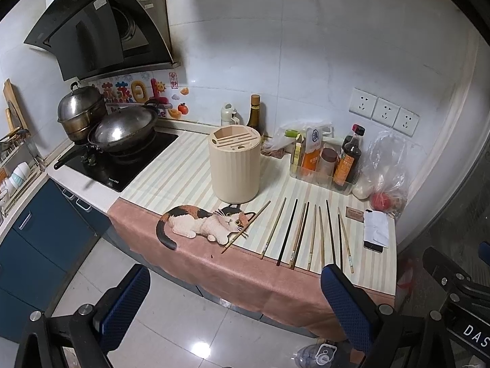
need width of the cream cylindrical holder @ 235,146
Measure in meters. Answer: Roughly 0.139 m.
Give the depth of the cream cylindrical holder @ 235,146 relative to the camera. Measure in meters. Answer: Roughly 0.518 m.
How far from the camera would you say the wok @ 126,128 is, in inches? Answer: Roughly 28.3 in.
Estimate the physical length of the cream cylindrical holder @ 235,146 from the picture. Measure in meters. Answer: Roughly 0.237 m.
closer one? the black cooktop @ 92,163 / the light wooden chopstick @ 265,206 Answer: The light wooden chopstick.
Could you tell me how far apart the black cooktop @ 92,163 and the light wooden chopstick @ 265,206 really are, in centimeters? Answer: Roughly 81.6 cm.
